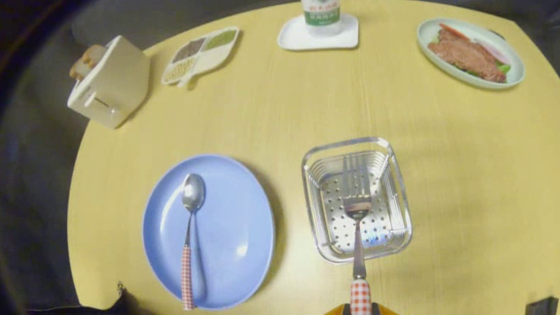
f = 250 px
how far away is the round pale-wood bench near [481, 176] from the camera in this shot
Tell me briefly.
It's roughly 0.232 metres from the lens.
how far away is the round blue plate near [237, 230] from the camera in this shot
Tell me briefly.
It's roughly 0.295 metres from the lens.
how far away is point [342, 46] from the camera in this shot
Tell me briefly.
It's roughly 0.373 metres from the lens.
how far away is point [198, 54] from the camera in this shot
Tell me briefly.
It's roughly 0.457 metres from the lens.
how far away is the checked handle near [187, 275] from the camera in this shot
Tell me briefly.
It's roughly 0.266 metres from the lens.
